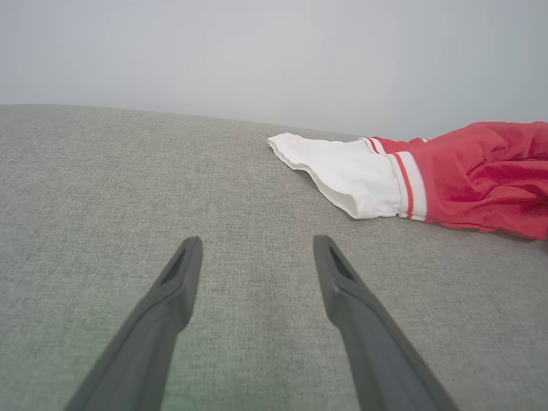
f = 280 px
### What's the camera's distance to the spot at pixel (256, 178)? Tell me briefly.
From the lens, the spot at pixel (256, 178) is about 23.6 centimetres away.

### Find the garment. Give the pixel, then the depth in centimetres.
(498, 176), 23.6 centimetres

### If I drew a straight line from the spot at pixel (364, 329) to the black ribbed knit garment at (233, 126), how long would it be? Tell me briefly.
I don't see a black ribbed knit garment.

